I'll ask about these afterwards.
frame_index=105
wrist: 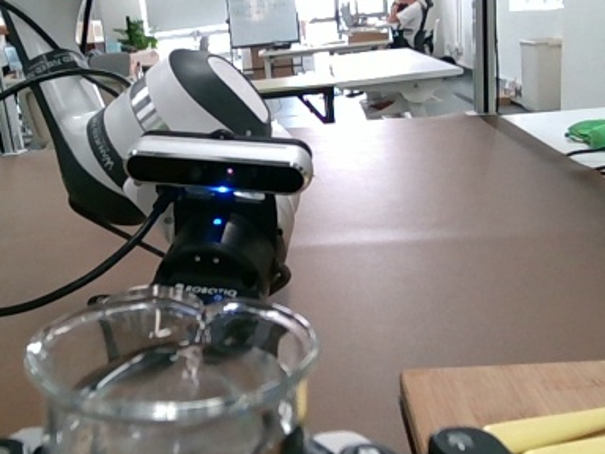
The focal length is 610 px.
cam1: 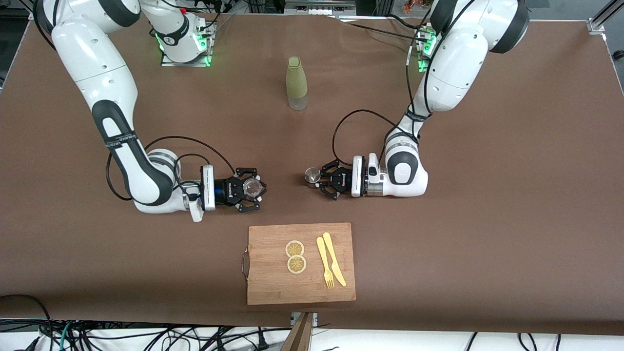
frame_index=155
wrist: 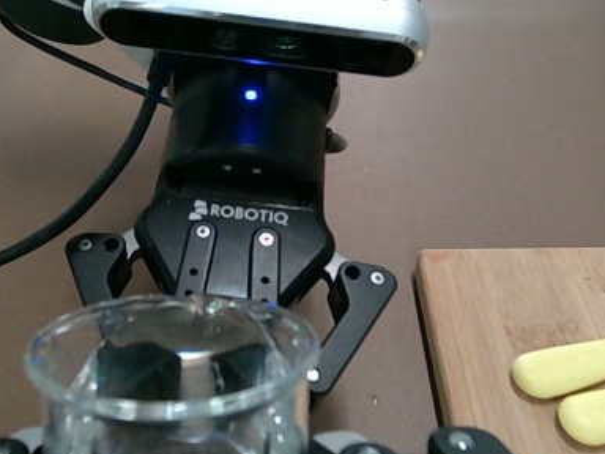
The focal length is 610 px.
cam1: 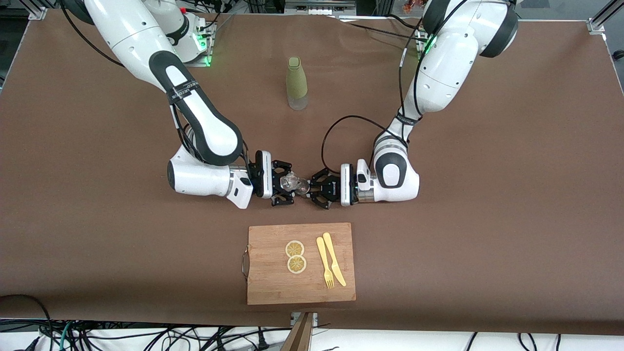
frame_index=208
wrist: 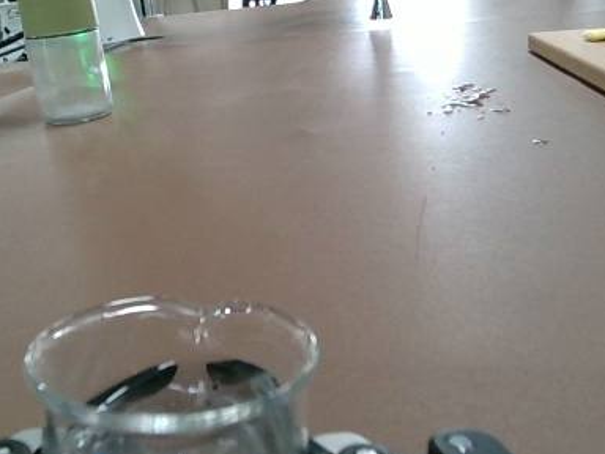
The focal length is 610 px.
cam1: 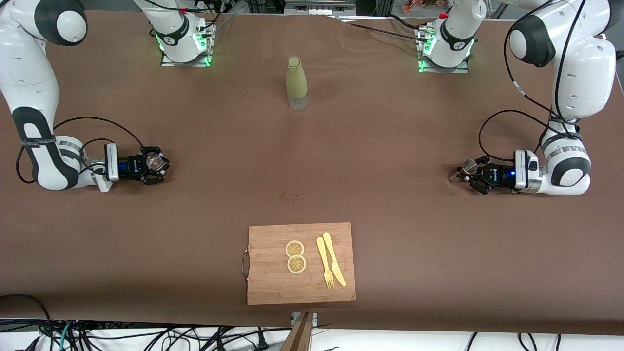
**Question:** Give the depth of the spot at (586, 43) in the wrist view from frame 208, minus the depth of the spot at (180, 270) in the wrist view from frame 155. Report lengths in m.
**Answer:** 0.384

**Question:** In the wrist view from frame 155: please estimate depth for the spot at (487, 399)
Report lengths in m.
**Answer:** 0.295

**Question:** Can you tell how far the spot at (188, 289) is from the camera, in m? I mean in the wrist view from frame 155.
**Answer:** 0.210

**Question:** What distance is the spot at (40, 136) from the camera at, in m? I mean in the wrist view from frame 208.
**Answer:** 0.518

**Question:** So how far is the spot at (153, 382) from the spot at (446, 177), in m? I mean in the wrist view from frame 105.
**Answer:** 0.864

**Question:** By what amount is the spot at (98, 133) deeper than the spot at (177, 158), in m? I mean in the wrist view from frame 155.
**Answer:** 0.228

